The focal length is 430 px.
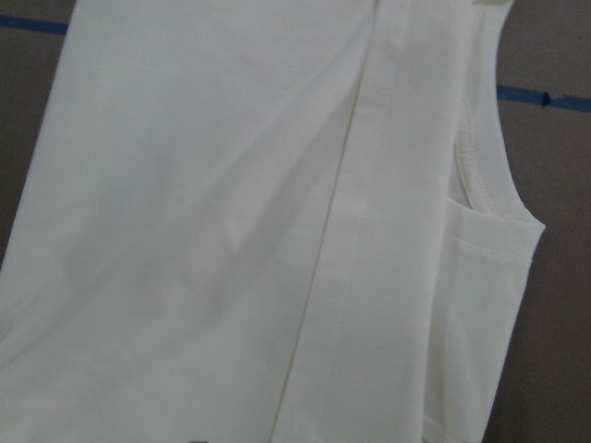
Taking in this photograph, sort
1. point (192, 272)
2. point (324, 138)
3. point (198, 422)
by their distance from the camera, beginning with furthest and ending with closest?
1. point (324, 138)
2. point (192, 272)
3. point (198, 422)

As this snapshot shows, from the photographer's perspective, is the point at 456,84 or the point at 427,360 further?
the point at 456,84

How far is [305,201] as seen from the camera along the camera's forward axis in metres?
0.251

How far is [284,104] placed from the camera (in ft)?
0.885

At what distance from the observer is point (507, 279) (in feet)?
0.742

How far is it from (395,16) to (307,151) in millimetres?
116

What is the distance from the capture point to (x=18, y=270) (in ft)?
0.818

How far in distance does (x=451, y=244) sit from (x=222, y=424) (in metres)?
0.153

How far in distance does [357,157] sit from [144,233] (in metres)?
0.134

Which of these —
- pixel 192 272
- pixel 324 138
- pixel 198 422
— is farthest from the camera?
pixel 324 138

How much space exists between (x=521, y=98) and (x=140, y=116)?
0.240 metres

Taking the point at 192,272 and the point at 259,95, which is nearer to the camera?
the point at 192,272

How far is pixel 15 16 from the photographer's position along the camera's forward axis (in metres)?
0.317

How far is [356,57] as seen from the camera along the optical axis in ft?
0.909

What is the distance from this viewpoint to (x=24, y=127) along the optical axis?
28.1 cm

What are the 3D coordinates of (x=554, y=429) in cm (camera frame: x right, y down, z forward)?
(12.4, 10.1, 20.4)

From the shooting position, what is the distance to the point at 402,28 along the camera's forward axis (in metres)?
0.281

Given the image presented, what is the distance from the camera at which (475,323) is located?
220 millimetres

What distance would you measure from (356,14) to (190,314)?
0.726 feet

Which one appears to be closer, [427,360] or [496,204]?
[427,360]

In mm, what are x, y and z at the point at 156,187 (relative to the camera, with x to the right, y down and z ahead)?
(-85, -20, 259)

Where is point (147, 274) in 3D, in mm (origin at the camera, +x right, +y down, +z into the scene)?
(-84, 31, 239)

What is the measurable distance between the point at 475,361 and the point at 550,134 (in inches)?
5.66
